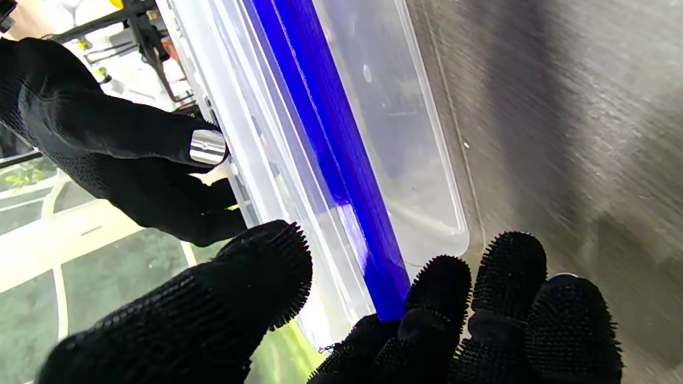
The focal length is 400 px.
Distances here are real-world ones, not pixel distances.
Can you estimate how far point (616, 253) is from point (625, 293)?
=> around 0.013 meters
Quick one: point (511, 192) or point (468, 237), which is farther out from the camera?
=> point (468, 237)
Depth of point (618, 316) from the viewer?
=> around 0.113 meters
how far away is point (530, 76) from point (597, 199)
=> around 0.037 meters
